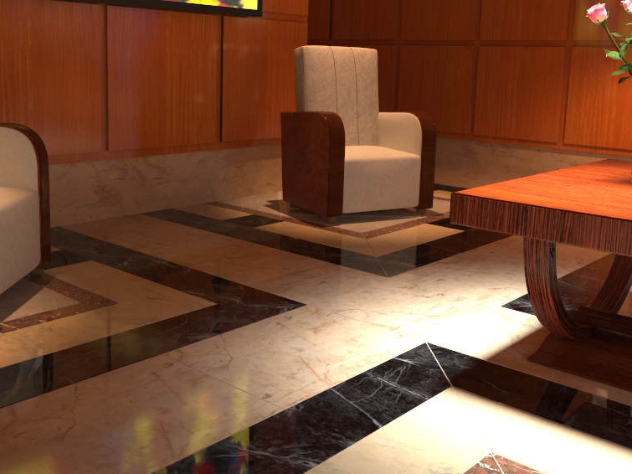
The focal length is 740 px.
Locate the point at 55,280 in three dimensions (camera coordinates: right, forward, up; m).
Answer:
(-1.01, 2.88, -0.17)

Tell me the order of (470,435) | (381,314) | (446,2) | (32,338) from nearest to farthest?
(470,435), (32,338), (381,314), (446,2)

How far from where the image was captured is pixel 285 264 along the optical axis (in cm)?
322

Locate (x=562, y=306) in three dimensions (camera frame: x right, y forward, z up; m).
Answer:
(0.69, 2.12, -0.19)

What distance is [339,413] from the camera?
6.22ft

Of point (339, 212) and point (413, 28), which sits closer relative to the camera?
point (339, 212)

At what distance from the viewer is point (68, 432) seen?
1.75 m

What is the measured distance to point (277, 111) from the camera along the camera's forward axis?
15.7ft

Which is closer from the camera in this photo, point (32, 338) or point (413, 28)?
point (32, 338)

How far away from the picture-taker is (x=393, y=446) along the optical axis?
1.75 metres

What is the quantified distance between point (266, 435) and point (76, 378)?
60 cm

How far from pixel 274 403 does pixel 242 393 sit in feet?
0.33

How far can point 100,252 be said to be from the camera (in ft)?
10.9

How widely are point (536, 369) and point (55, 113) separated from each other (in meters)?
2.58

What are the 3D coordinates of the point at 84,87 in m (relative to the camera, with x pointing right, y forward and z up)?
(-1.17, 3.69, 0.76)

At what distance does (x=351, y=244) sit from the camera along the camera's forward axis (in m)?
3.60

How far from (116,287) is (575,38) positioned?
14.1 ft

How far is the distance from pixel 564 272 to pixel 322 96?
1.79 meters

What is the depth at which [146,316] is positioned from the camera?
2.52m

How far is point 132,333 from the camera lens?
2370 mm

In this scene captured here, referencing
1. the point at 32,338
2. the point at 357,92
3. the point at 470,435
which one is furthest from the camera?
the point at 357,92

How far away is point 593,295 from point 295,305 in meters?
1.18

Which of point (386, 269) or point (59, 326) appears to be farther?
point (386, 269)
